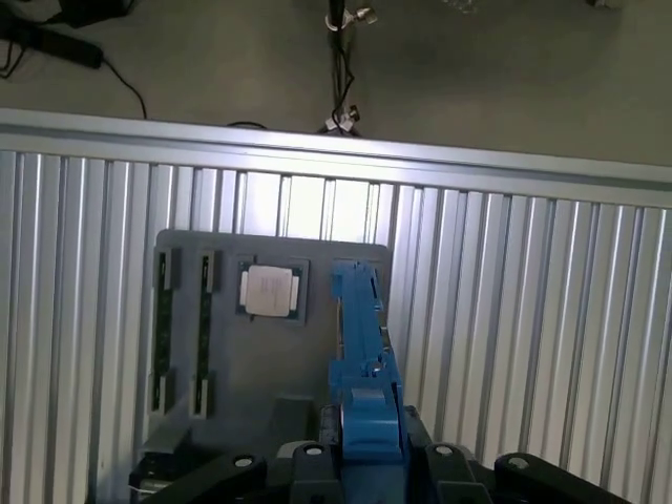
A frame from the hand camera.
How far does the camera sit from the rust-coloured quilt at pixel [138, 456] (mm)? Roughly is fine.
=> not found
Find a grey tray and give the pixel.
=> [263, 368]
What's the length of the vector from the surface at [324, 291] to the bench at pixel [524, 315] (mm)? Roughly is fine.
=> 182 mm
